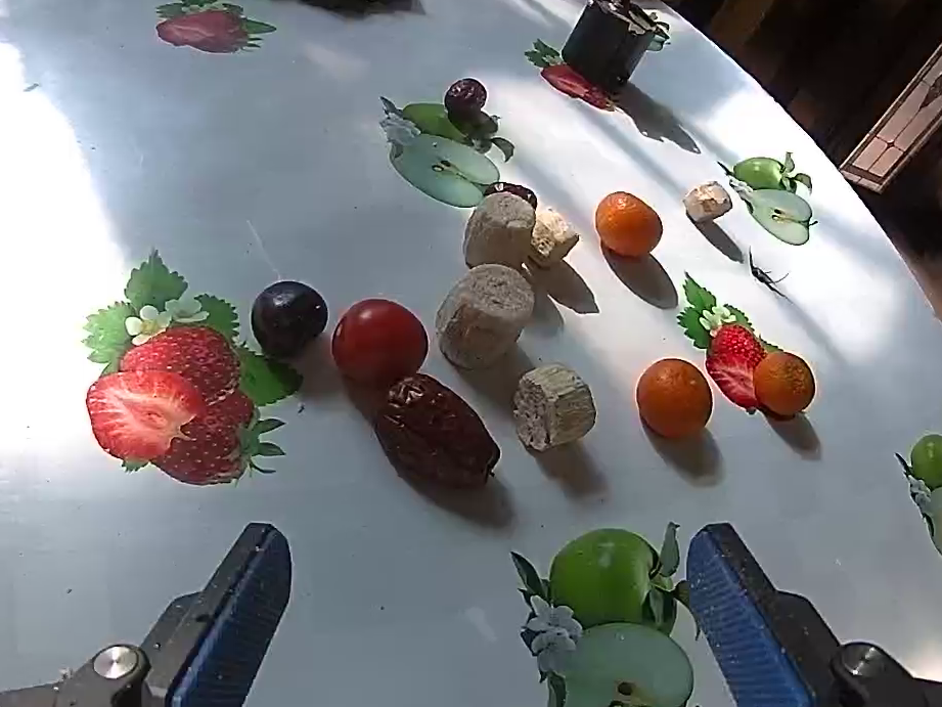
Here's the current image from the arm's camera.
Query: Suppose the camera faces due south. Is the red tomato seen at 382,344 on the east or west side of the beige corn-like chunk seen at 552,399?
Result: east
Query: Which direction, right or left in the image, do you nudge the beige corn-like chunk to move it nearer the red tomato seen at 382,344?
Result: left
